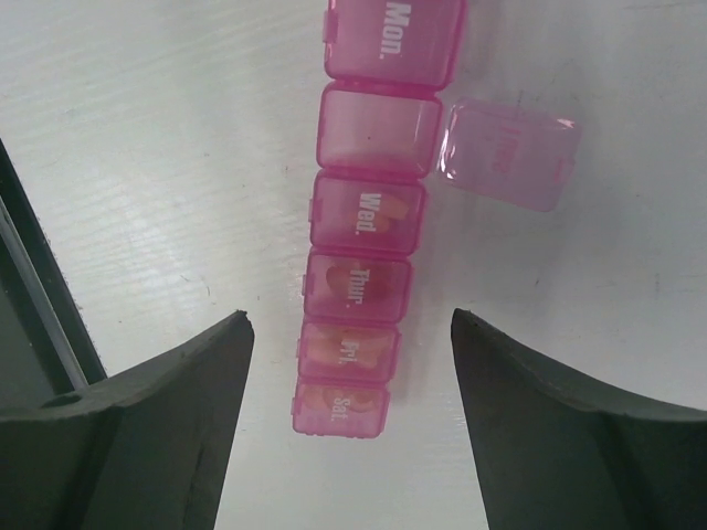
What's the 3D distance the surface at 626,242 to the surface at 695,234? -> roughly 2.3 centimetres
What depth would a depth sensor at the camera report for the surface at 273,352? -> Somewhere near 20.5 centimetres.
Is it the surface at 161,505 or the surface at 239,131 that's closer to the camera? -> The surface at 161,505 is nearer the lens.
What is the direct line distance between the surface at 239,131 and the surface at 161,505? -> Somewhere around 13.7 centimetres.
How far away does the surface at 175,268 sit from the point where this was shot? -> Roughly 20.2 centimetres from the viewpoint.
What depth would a depth sensor at the camera report for the surface at 626,242? -> Looks like 15.9 centimetres.
Camera distance of the surface at 431,335? -> I'd estimate 18.6 centimetres.
